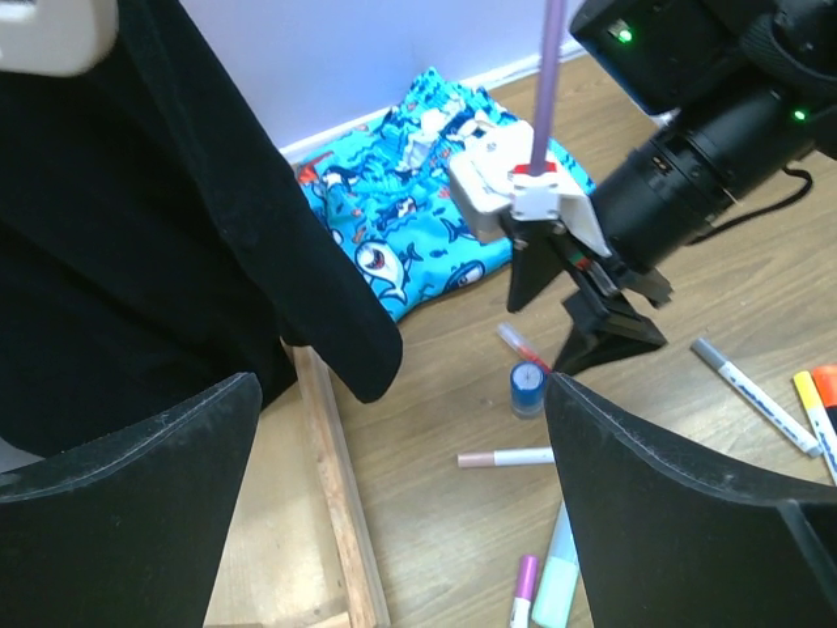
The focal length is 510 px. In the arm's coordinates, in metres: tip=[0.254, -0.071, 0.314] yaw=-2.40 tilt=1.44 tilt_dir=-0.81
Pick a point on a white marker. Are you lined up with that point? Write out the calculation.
White marker: pixel (798, 435)
Where the gripper would land if lowered straight down: (470, 548)
Error right in the image ≈ 0.262 m
Error up in the image ≈ 0.072 m
Image right, in the arm's axes = (cos(yaw), sin(yaw)) = (cos(-2.40), sin(-2.40)) = (-0.737, -0.675)
Image up, in the arm's axes = (-sin(yaw), cos(yaw)) = (0.675, -0.737)
Move = error right × image right + error up × image up = 0.262 × (-0.737, -0.675) + 0.072 × (0.675, -0.737) = (-0.144, -0.230) m
Goal = tip + move = (0.254, -0.071) + (-0.144, -0.230) = (0.110, -0.301) m
Distance to move = √((-0.144)² + (-0.230)²) = 0.271 m
Lined up (within 0.02 m)? 0.271 ≥ 0.02, so no
